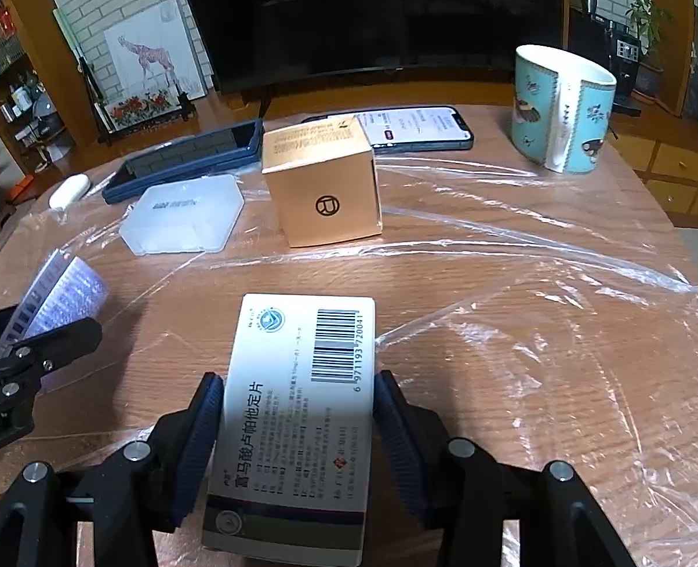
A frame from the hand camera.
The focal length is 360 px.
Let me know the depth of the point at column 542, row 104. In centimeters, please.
The depth is 20.8 cm.
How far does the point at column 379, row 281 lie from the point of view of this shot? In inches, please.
The point at column 379, row 281 sits about 7.5 in away.
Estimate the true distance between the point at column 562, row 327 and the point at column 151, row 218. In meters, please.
Best guess: 0.261 m.
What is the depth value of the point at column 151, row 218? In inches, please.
The depth is 8.5 in.
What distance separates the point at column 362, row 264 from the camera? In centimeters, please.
Looks like 19.9 cm.
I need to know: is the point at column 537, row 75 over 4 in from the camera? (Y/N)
Y
